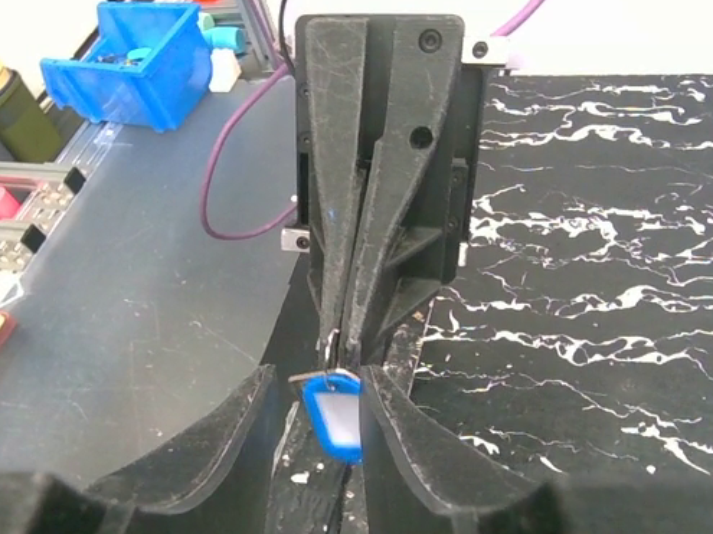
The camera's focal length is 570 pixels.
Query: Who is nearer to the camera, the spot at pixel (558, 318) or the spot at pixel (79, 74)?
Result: The spot at pixel (558, 318)
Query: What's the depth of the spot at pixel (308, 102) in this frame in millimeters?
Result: 199 mm
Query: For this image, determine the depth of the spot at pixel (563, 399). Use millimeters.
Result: 478 mm
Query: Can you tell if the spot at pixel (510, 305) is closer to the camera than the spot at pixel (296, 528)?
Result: No
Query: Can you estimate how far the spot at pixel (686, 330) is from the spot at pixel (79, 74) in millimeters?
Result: 821 mm
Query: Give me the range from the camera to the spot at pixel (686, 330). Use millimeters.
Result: 494 mm
